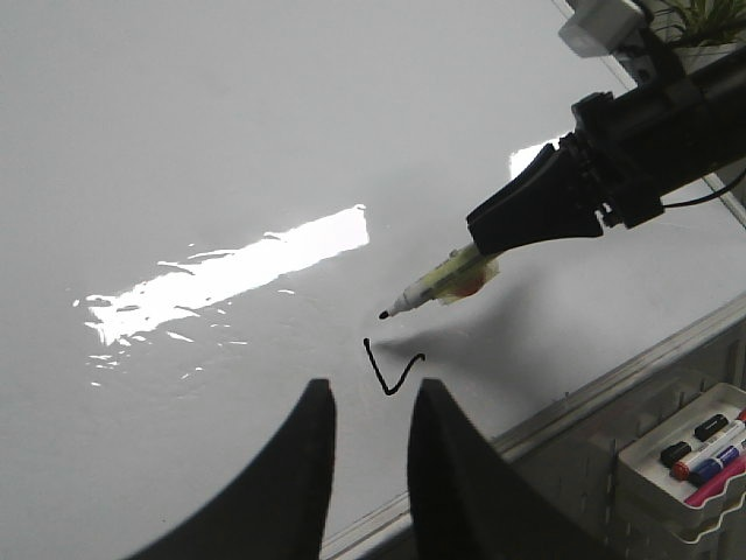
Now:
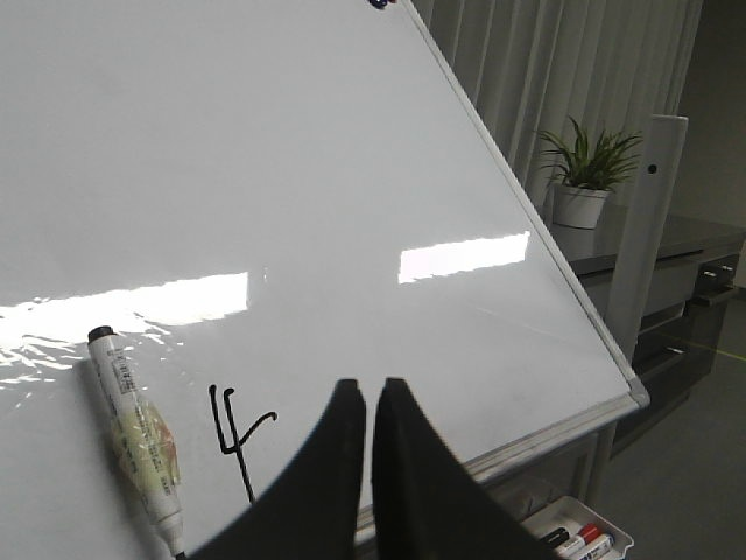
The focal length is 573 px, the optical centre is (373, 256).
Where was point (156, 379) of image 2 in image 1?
[319, 342]
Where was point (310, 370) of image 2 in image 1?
[446, 311]
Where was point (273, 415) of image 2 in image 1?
[422, 357]
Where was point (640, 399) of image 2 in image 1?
out of view
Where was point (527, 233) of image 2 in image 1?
hidden
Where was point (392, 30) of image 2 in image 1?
out of view
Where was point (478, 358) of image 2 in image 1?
[607, 270]
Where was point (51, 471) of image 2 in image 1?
[258, 429]
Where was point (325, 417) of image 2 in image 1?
on the gripper
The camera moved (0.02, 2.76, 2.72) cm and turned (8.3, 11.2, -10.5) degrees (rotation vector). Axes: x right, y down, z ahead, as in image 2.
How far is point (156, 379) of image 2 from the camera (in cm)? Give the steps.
Same point in image 1: (319, 342)
Lens distortion: small
Corrected for the turn = (319, 342) rotated by (-8.3, -11.2, 10.5) degrees = (175, 412)
Shift in y = 412 - 379 = 33 px
Pixels from centre = 412 - 256 = 156 px
Depth = (focal length * move down - pixels from centre * move ahead) / shift = (573 * 2.76 - 156 * 2.72) / 33 = (1581.48 - 424.32) / 33 = 1157.16 / 33 = 35.1 cm
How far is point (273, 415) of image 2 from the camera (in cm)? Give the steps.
Same point in image 1: (422, 357)
Lens distortion: small
Corrected for the turn = (422, 357) rotated by (-8.3, -11.2, 10.5) degrees = (282, 443)
Shift in y = 443 - 415 = 28 px
Pixels from centre = 443 - 256 = 187 px
Depth = (focal length * move down - pixels from centre * move ahead) / shift = (573 * 2.76 - 187 * 2.72) / 28 = (1581.48 - 508.64) / 28 = 1072.84 / 28 = 38.3 cm
